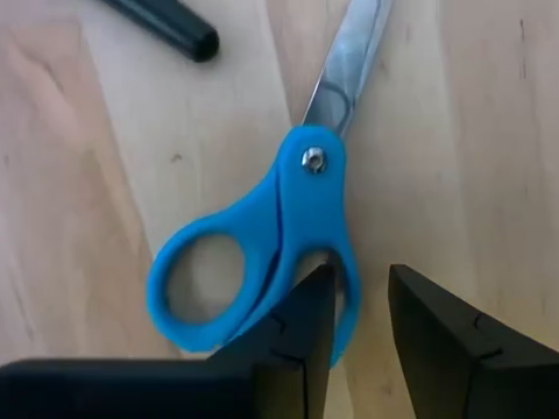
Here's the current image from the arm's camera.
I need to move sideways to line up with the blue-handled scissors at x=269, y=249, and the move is 2.5 centimeters to the left.
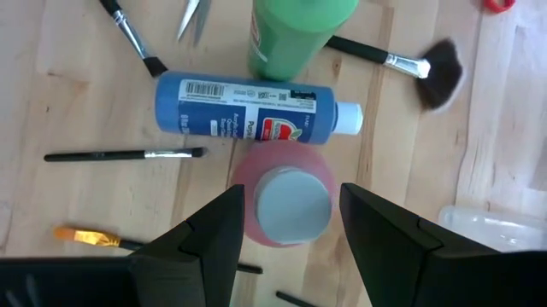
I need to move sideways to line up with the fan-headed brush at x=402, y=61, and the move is 11.3 centimeters to the right.
